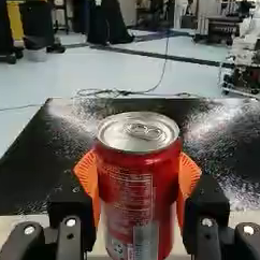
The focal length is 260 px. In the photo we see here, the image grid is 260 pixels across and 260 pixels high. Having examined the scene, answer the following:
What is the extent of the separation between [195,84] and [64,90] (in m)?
1.618

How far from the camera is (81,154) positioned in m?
0.378

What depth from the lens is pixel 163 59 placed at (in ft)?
14.517

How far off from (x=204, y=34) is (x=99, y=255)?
6.400 meters

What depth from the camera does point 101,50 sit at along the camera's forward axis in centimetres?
503.5

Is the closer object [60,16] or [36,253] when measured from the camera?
[36,253]

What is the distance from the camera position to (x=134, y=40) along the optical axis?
6.178 m

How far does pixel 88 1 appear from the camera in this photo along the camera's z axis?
6319 mm

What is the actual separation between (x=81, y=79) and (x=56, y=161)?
3081 millimetres

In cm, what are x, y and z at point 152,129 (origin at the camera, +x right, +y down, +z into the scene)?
(1.6, 0.0, 18.6)

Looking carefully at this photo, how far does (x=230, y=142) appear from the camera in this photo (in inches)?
15.95

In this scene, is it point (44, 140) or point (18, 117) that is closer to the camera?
point (44, 140)

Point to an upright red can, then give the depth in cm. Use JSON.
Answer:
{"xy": [138, 207], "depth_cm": 17.7}

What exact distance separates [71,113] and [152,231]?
1.163 feet

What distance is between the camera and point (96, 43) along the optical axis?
566.7cm

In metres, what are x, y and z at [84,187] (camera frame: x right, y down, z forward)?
(-0.028, 0.035, 0.160)

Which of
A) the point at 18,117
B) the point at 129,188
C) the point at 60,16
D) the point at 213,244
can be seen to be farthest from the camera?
the point at 60,16

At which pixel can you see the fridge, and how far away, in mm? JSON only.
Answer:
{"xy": [34, 159], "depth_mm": 370}

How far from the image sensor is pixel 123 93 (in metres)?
2.934
